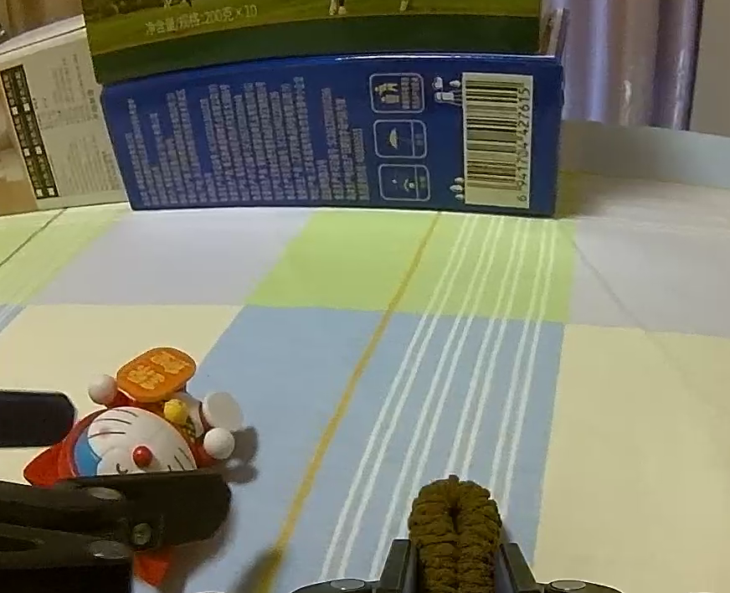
the surface at (683, 447) z-depth - 7.4 in
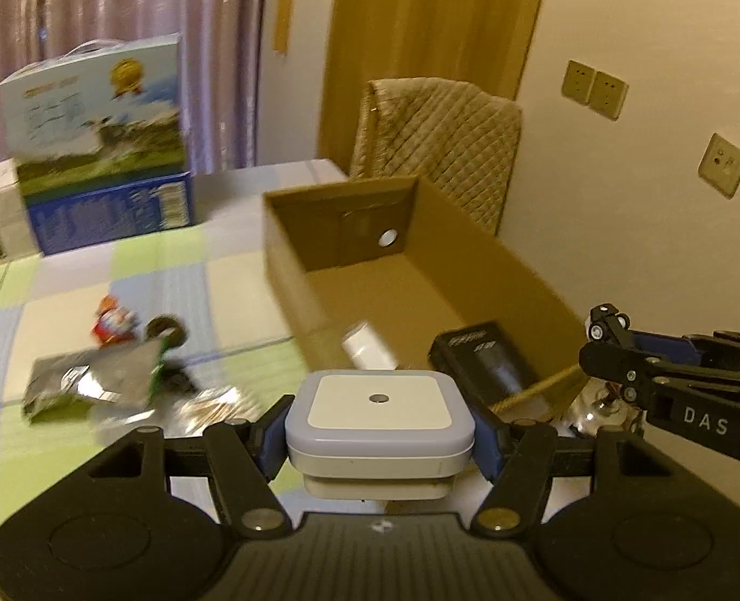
the surface at (130, 7) z-depth - 36.9 in
